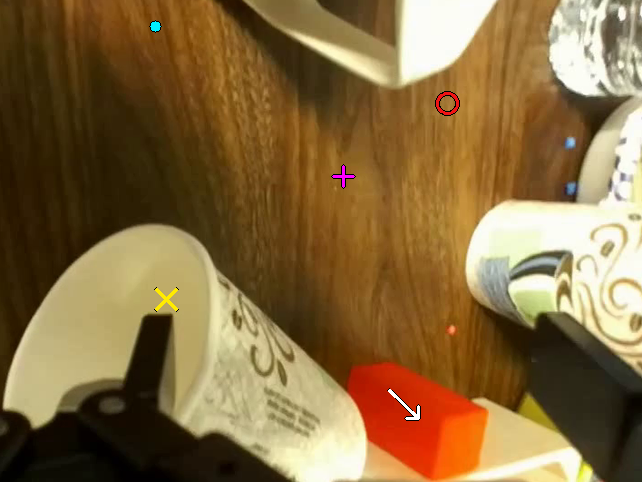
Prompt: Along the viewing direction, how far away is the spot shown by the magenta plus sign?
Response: Measured from the camera, the spot shown by the magenta plus sign is 0.301 m away.

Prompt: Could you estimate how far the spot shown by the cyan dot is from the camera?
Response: By my estimate, the spot shown by the cyan dot is 0.230 m from the camera.

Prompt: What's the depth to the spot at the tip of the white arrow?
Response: The photo places the spot at the tip of the white arrow at a depth of 0.296 m.

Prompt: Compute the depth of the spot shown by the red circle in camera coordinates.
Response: Looking through the camera, the spot shown by the red circle is about 0.330 m away.

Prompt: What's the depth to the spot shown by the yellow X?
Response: From where the picture was taken, the spot shown by the yellow X is about 0.197 m away.

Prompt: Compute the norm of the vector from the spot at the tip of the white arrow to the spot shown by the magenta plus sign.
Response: The distance of the spot at the tip of the white arrow from the spot shown by the magenta plus sign is about 0.111 m.

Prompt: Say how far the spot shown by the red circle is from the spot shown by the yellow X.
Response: The segment joining the spot shown by the red circle and the spot shown by the yellow X has a length of 0.190 m.

